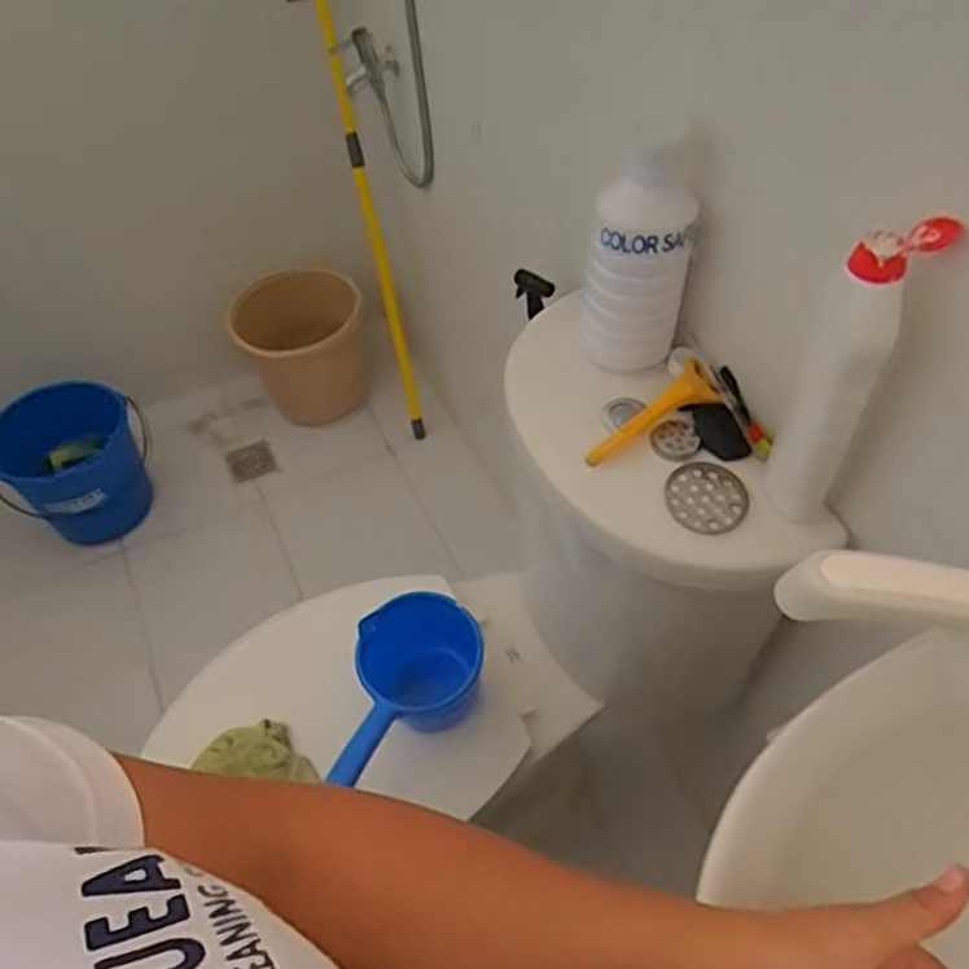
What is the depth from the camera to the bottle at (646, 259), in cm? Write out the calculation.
Edge pixels: (657, 148), (620, 374)
Actual size across the line of sight: about 21.3 cm
Apparent size = sqrt((657 - 620)^2 + (374 - 148)^2) = 229 px
Focal length: about 780 px
Distance = focal length * actual size / apparent size = 780 * 21.3 / 229 = 72.6 cm
